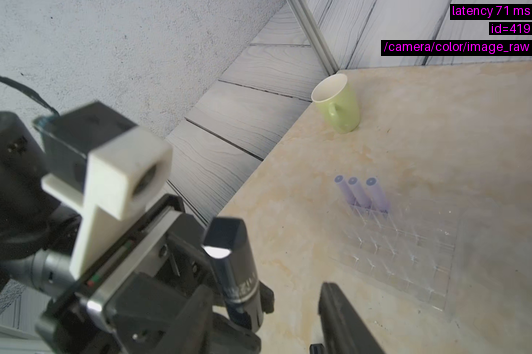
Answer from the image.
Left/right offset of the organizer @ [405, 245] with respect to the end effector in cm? right by 18.6 cm
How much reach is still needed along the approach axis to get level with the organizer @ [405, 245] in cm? 18.2 cm
